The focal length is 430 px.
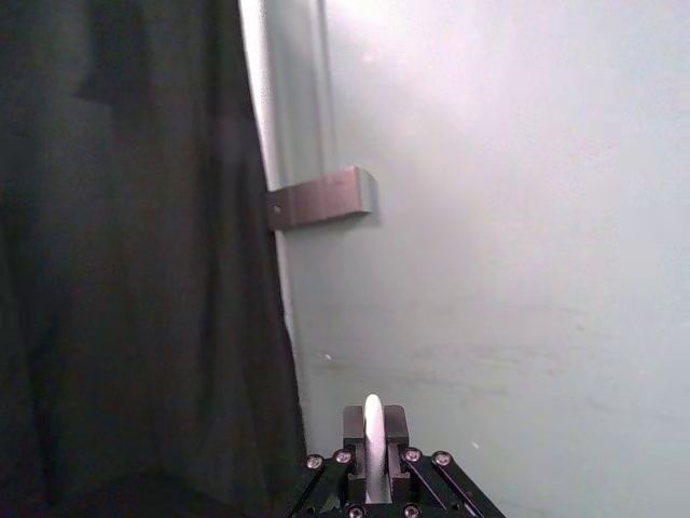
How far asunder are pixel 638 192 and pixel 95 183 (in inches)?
35.62

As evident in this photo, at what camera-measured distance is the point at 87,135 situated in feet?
2.601

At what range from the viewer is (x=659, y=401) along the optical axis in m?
0.576

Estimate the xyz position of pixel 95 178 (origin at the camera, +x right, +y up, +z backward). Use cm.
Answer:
(-47.2, 15.4, -79.9)

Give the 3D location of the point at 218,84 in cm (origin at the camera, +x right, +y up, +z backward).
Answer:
(-28.1, 39.0, -94.2)

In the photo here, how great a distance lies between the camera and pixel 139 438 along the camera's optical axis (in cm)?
84.4

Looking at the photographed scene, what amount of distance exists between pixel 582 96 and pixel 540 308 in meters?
0.319

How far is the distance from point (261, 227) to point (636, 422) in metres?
0.765

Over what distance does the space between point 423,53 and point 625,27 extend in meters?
0.306

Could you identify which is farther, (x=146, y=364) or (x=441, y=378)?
(x=146, y=364)

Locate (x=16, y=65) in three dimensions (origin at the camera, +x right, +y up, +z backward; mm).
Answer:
(-570, 338, -732)

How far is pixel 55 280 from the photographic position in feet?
2.461

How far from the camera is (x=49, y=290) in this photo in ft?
2.439

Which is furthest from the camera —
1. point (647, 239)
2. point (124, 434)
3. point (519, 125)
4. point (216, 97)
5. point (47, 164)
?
point (216, 97)

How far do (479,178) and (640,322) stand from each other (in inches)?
12.41

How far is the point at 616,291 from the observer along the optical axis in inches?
23.60

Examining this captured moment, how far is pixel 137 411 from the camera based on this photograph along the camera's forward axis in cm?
84.3

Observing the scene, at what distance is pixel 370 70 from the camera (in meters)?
0.820

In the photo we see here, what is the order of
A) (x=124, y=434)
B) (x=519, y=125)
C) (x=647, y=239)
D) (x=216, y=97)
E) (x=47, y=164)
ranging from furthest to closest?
(x=216, y=97)
(x=124, y=434)
(x=47, y=164)
(x=519, y=125)
(x=647, y=239)

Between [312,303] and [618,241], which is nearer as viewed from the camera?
[618,241]

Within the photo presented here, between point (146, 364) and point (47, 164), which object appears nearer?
point (47, 164)

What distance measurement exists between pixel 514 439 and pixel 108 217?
0.833 metres

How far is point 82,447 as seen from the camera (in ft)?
2.560
